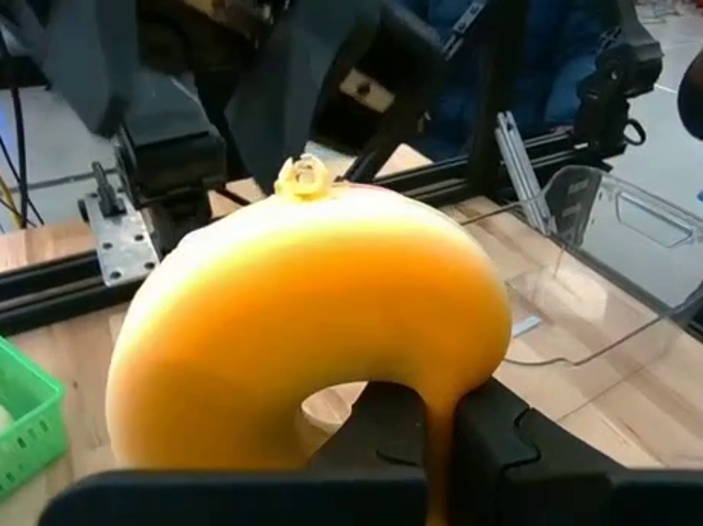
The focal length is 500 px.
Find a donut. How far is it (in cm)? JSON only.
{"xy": [334, 289], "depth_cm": 6.9}
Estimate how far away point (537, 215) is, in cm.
57.5
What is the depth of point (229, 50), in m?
0.170
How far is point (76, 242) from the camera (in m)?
0.508
